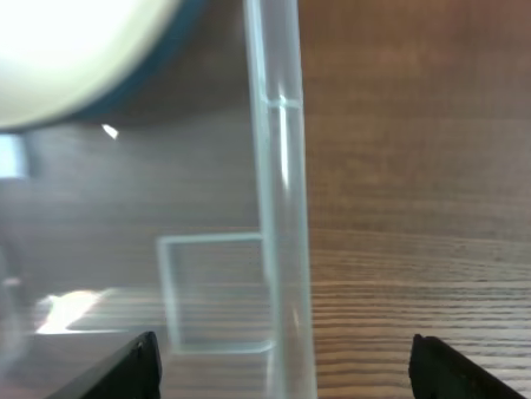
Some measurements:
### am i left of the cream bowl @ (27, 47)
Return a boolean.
false

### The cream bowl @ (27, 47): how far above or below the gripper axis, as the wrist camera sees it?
up 6.7 centimeters

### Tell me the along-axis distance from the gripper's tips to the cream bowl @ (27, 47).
13.1 centimeters

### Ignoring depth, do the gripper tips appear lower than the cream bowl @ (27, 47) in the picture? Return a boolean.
true

